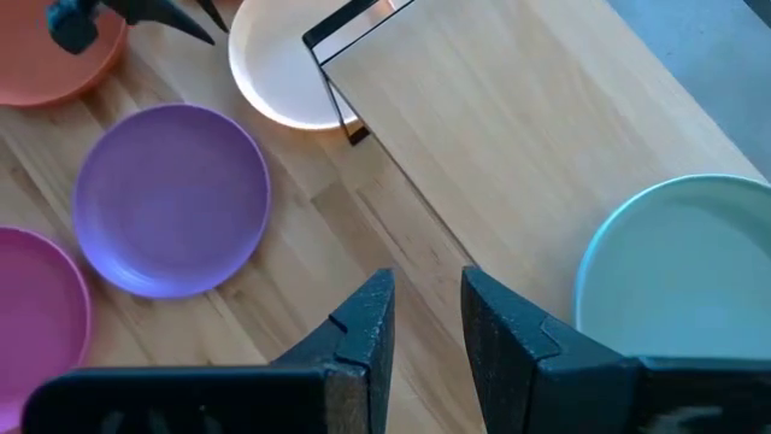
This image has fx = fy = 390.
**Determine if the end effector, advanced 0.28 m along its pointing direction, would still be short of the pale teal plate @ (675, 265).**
No.

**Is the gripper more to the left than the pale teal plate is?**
Yes.

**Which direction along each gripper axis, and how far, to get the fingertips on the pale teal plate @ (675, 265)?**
Right: 0.180 m; down: 0.067 m; forward: 0.138 m.

